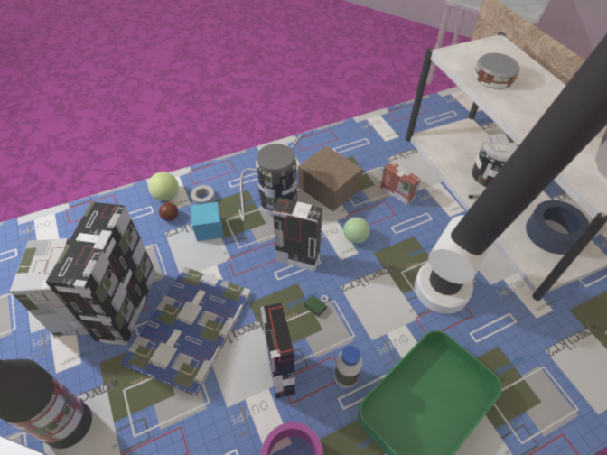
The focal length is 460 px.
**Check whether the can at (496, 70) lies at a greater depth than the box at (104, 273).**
Yep.

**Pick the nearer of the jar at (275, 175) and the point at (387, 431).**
The point at (387, 431).

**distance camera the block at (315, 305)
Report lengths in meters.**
Around 0.891 m.

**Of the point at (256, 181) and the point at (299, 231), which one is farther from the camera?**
The point at (256, 181).

